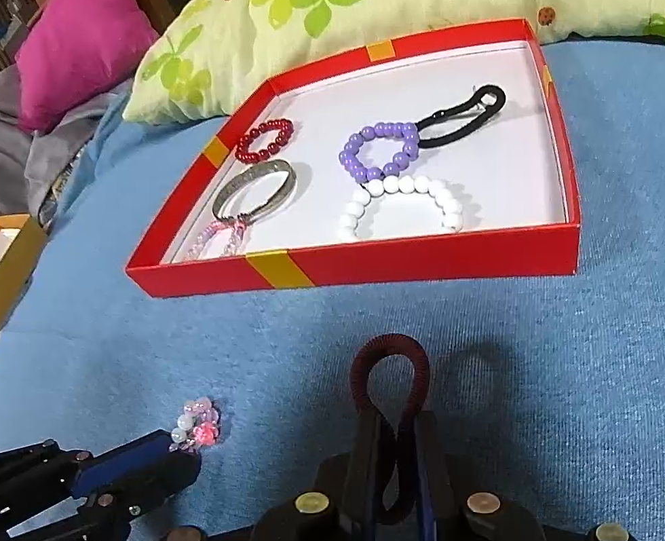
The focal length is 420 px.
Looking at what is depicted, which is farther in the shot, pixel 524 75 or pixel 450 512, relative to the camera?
pixel 524 75

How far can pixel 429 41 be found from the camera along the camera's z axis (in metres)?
0.33

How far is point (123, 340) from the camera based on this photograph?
0.872ft

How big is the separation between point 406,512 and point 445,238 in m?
0.10

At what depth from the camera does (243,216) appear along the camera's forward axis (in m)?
0.26

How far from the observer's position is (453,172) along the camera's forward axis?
0.22 m

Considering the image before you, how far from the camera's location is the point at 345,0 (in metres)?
0.36

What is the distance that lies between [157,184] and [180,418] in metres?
0.32

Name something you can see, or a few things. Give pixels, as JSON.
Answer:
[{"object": "pink cushion", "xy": [79, 37]}, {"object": "dark red hair tie", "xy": [389, 370]}]

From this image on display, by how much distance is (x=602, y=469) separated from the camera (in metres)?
0.10

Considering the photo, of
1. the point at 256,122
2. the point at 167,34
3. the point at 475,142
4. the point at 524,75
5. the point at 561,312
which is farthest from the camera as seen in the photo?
the point at 167,34

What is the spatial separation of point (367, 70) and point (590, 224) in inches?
10.99

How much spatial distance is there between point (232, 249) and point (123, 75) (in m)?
0.75

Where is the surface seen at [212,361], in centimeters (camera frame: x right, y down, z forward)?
(-6.5, 4.6, 21.1)

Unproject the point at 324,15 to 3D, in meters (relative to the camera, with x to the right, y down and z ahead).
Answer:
(-0.017, -0.262, 0.371)

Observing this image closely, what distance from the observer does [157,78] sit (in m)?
0.47

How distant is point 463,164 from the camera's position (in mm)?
224

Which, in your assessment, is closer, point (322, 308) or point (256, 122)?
point (322, 308)
